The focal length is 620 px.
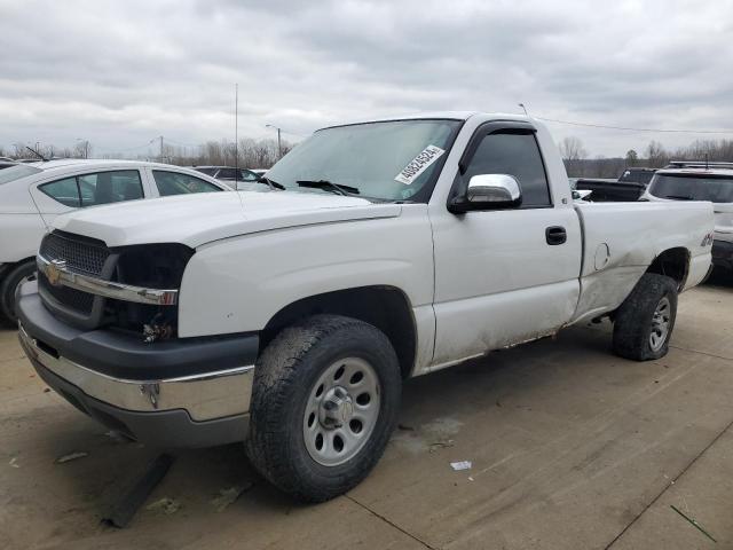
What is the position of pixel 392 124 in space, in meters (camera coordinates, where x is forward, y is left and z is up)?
(4.13, -0.17, 1.00)

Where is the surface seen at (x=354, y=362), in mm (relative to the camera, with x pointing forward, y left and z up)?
(3059, 59, -431)

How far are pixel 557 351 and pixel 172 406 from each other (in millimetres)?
4160

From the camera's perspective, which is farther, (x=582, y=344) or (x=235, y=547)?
(x=582, y=344)

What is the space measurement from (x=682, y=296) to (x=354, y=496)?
23.5 ft

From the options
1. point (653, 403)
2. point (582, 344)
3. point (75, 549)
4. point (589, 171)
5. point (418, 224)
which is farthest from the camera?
point (589, 171)

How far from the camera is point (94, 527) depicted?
2.88 metres

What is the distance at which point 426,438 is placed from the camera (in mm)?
3854

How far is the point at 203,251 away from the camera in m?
2.53

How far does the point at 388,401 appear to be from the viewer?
10.6 ft

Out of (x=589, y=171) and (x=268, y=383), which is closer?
(x=268, y=383)

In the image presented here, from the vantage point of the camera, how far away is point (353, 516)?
9.75ft

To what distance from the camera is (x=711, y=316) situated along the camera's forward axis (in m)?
7.37

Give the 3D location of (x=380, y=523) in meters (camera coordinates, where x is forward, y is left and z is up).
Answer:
(2.92, -0.07, -1.17)

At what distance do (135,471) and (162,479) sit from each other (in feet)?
0.69

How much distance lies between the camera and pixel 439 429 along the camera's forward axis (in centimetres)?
399

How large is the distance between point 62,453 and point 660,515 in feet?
10.6

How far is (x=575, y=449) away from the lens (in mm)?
3707

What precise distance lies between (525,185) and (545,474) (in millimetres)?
1856

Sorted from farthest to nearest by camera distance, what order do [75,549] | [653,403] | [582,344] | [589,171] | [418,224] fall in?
1. [589,171]
2. [582,344]
3. [653,403]
4. [418,224]
5. [75,549]

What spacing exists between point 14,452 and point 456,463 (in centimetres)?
255

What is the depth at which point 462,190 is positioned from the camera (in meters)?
3.60
